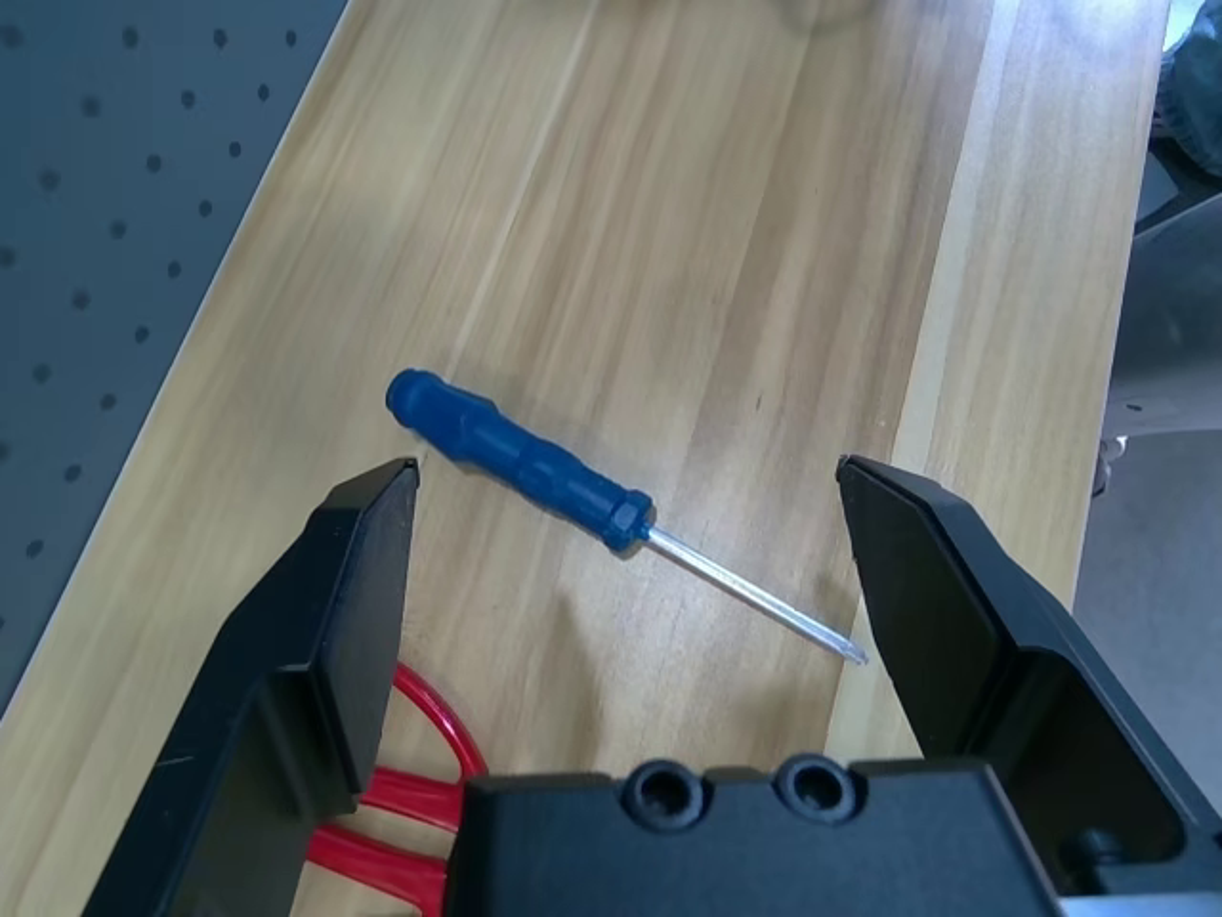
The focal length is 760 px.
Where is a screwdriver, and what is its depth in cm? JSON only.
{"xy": [461, 421], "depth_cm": 21.8}
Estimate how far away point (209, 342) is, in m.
0.253
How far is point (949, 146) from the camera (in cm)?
24.8
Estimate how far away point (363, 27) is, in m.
0.285
